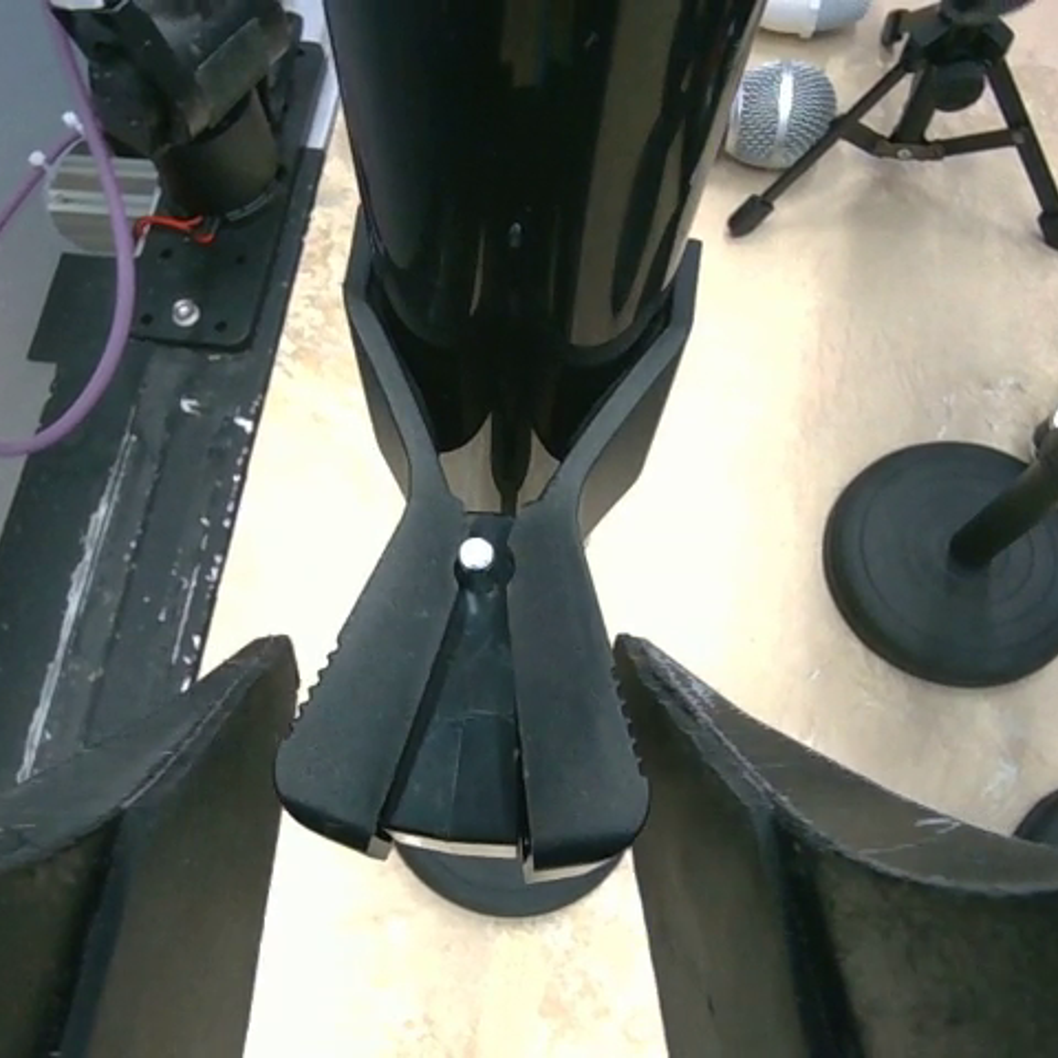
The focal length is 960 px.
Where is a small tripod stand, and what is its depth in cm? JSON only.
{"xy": [957, 42], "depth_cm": 40.8}
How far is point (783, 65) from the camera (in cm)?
46.2
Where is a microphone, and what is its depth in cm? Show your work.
Pixel: (787, 93)
Opposite edges: (776, 167), (789, 60)
Apparent size = sqrt((789 - 776)^2 + (167 - 60)^2) = 108 px
Real size ≈ 4.9 cm
Distance from the camera = focal length * real size / apparent size = 960 * 4.9 / 108 = 43.6 cm
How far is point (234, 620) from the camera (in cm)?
44.2
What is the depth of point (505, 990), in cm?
37.9
